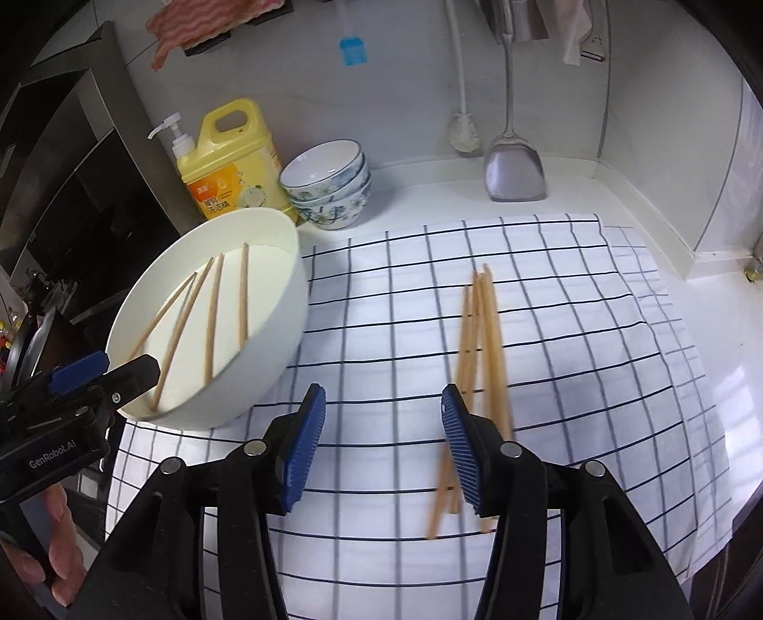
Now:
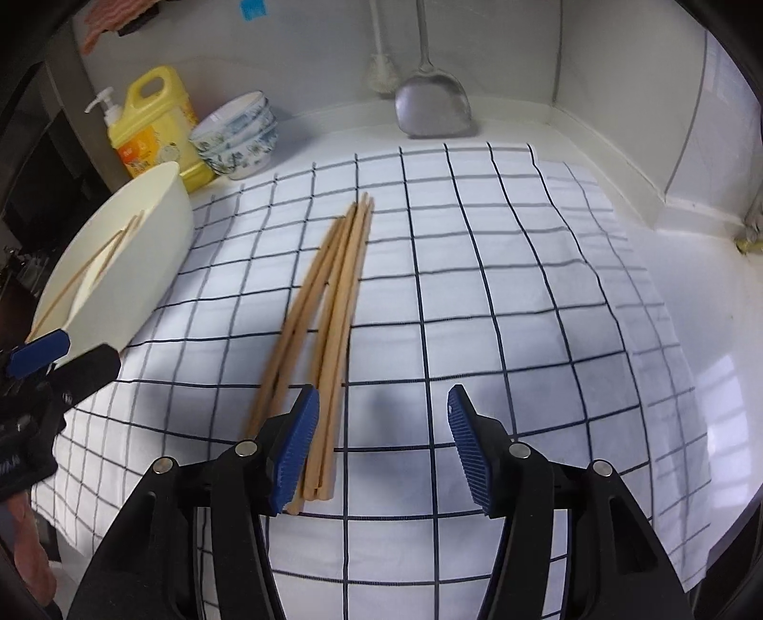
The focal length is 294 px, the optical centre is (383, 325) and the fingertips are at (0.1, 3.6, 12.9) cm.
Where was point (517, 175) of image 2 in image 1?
[592, 245]
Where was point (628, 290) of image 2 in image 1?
[671, 339]
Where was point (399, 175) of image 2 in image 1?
[504, 244]
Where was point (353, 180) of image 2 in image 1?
[465, 246]
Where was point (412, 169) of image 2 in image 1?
[513, 239]
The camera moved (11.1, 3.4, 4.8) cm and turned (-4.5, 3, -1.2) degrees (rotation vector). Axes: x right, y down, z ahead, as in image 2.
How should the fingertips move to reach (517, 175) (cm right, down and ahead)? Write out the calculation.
Match in image 1: (592, 245)
Lens distortion: too large to triangulate
Depth by eye ≈ 24.6 cm
Right of the camera ≈ 13.5 cm
Down from the camera ≈ -15.2 cm
Offset = (right, down, depth) − fingertips = (13.5, -15.2, 24.6) − (0.1, 3.6, 12.9) = (13.4, -18.8, 11.7) cm
Between the fingers? no
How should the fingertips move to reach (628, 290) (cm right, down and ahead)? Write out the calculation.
Match in image 1: (671, 339)
Lens distortion: too large to triangulate
Depth by eye ≈ 17.6 cm
Right of the camera ≈ 19.9 cm
Down from the camera ≈ -2.9 cm
Offset = (right, down, depth) − fingertips = (19.9, -2.9, 17.6) − (0.1, 3.6, 12.9) = (19.8, -6.5, 4.7) cm
Between the fingers? no
